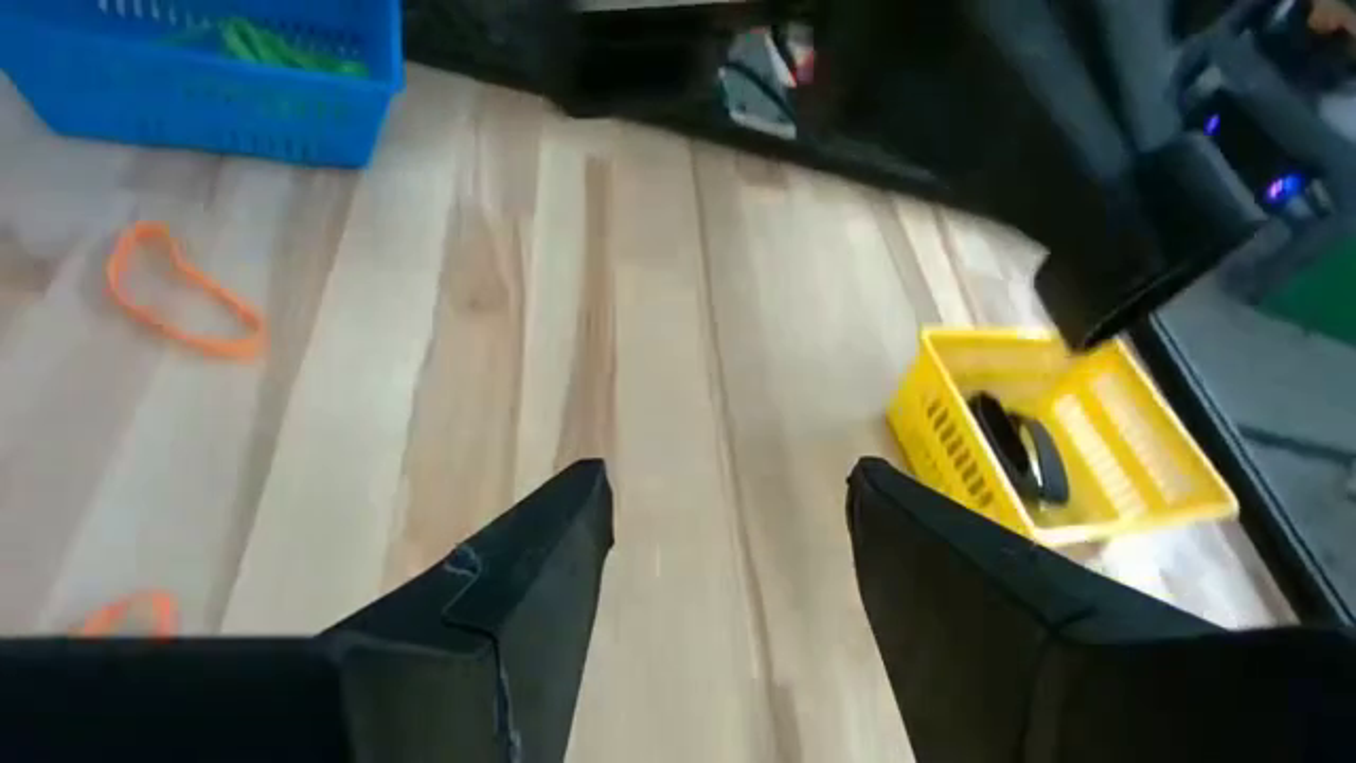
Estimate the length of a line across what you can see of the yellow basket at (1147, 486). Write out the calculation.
Actual size: about 15.9 cm
Opposite edges: (894, 430), (1196, 445)
Apparent size = sqrt((1196 - 894)^2 + (445 - 430)^2) = 302 px
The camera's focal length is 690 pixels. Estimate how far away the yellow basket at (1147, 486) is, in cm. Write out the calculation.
Distance = focal length * actual size / apparent size = 690 * 15.9 / 302 = 36.3 cm
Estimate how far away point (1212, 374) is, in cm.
229.2
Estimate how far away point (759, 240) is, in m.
0.428
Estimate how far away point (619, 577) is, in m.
0.268
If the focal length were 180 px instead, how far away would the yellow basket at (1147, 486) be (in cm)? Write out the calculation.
Distance = focal length * actual size / apparent size = 180 * 15.9 / 302 = 9.5 cm
